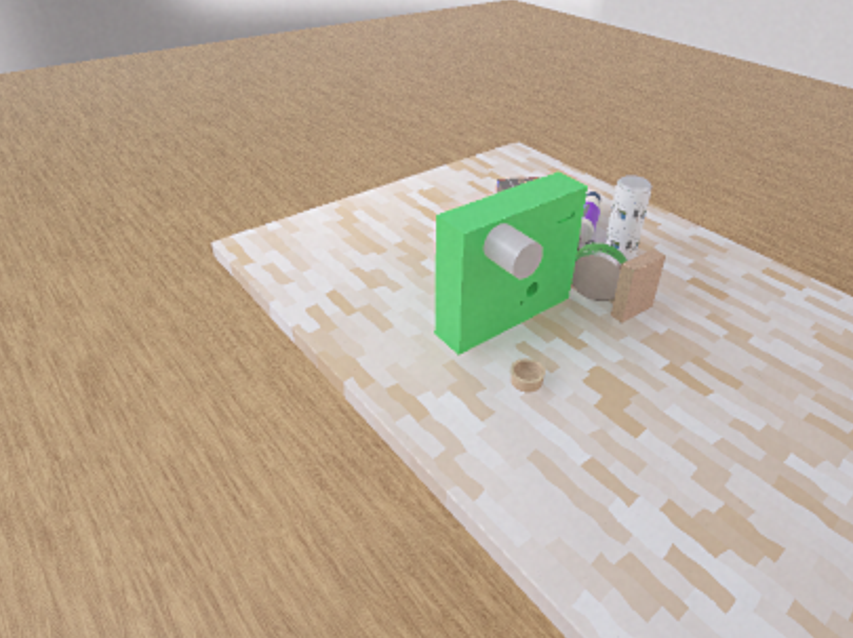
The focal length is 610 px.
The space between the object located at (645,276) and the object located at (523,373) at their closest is 16.7 cm.
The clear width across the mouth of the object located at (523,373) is 3.5 cm.
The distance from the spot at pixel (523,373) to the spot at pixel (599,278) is 20.2 cm.
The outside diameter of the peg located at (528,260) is 4.8 cm.
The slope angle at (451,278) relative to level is 90 deg.
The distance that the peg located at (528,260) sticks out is 5.3 cm.
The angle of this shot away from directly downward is 50 deg.
